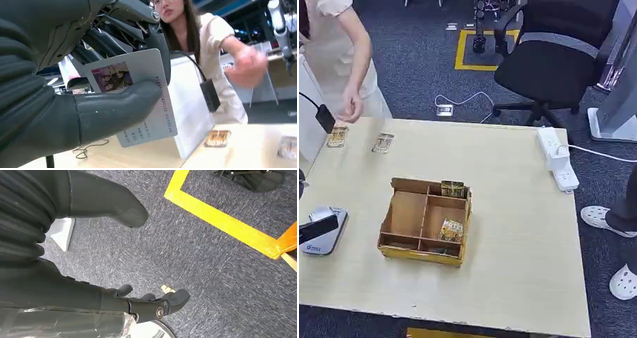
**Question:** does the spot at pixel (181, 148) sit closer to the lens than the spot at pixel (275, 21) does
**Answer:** yes

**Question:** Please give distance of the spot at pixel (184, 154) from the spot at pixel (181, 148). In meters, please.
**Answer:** It's about 0.017 m.

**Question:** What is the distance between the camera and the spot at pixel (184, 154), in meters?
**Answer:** It's about 0.370 m away.

